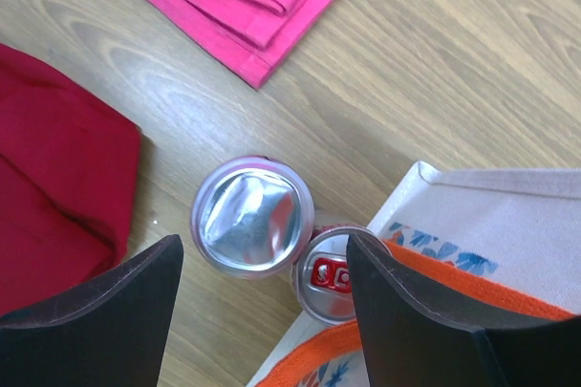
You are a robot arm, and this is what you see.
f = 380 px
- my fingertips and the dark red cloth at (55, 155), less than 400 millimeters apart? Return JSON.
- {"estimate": true}
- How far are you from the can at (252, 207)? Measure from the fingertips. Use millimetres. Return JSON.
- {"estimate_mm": 20}
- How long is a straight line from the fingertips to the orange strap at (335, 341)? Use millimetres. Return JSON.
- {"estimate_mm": 71}
